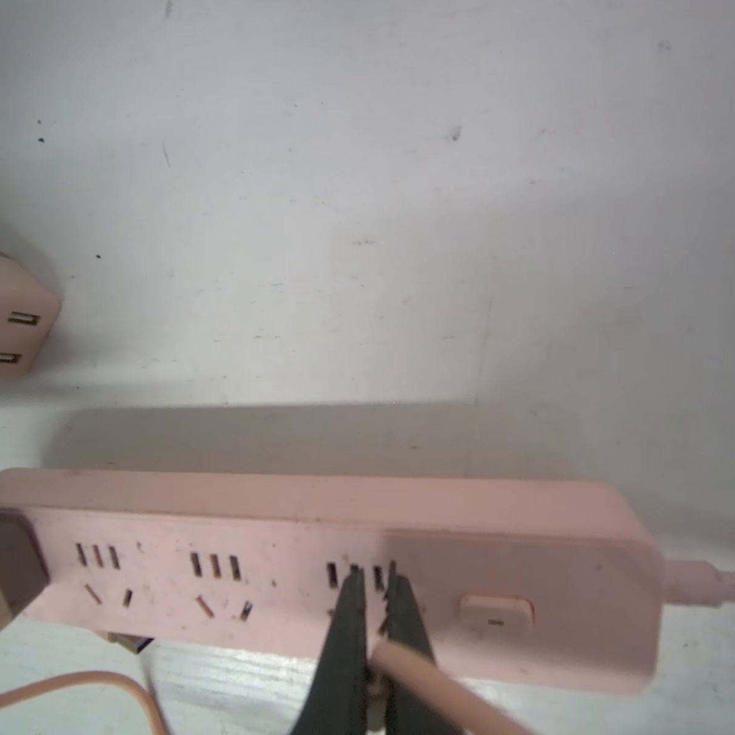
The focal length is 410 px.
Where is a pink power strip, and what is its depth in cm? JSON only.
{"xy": [212, 560], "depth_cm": 11.9}
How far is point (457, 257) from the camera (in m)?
0.144
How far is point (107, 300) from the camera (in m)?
0.177
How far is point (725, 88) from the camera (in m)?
0.129
